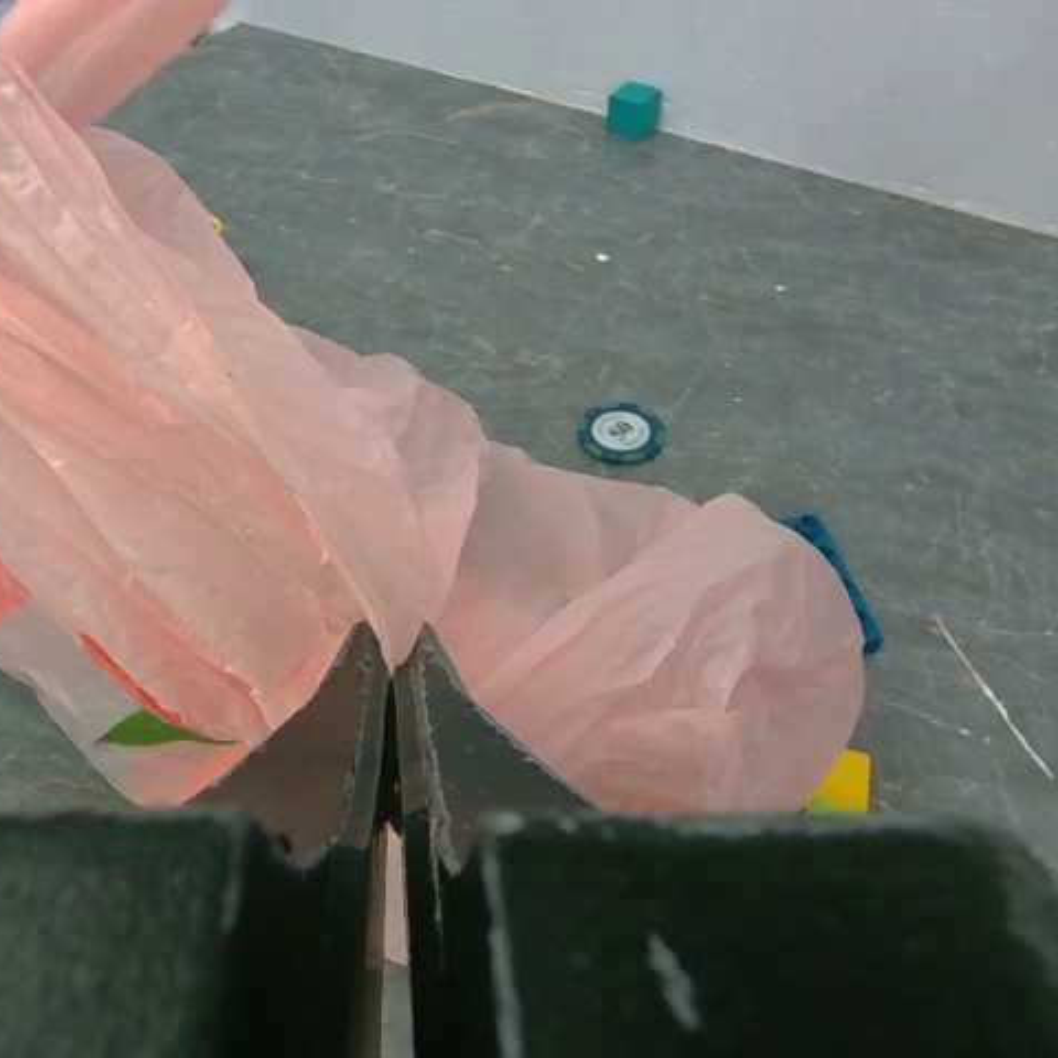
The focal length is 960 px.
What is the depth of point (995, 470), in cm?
40.9
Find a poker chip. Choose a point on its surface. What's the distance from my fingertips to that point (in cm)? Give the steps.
Where the fingertips would meet: at (395, 642), depth ≈ 14.9 cm
Poker chip: at (624, 430), depth ≈ 44.1 cm
Forward = object depth − fingertip depth = 44.1 − 14.9 = 29.2 cm
Right of the fingertips ≈ 10.4 cm
Down from the fingertips ≈ -6.4 cm
Straight-line distance = √(forward² + right² + down²) = √(29.2² + 10.4² + (-6.4)²) = 31.7 cm
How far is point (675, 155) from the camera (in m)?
0.610
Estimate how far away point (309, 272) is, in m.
0.558
